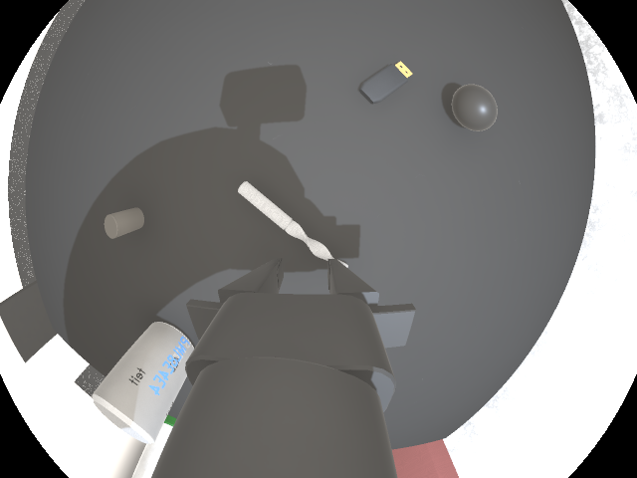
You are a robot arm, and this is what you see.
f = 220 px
lateral correction for the ball located at (474, 108): Right
gripper advance to level with the plug located at (385, 83): 0.008 meters
the drill bit located at (283, 220) left-right relation to gripper: Left
